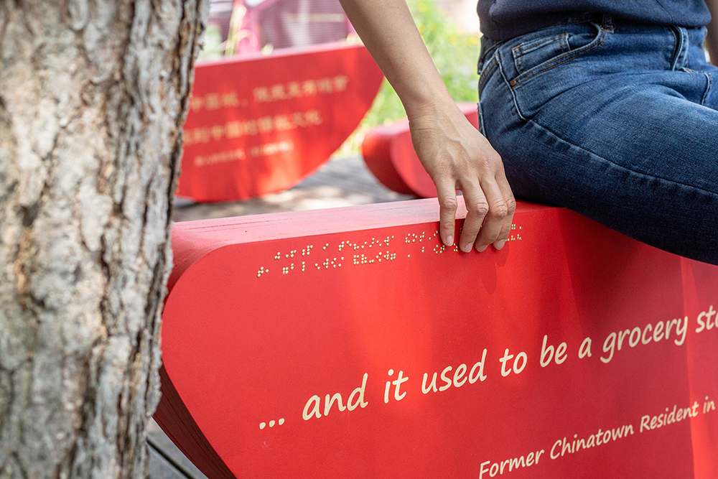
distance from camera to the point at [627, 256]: 1.25 meters
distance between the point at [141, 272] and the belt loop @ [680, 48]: 0.71 meters
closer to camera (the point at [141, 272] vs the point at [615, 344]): the point at [141, 272]
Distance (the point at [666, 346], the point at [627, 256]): 0.13 meters
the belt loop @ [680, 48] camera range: 1.23 meters
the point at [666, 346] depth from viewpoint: 1.29 meters
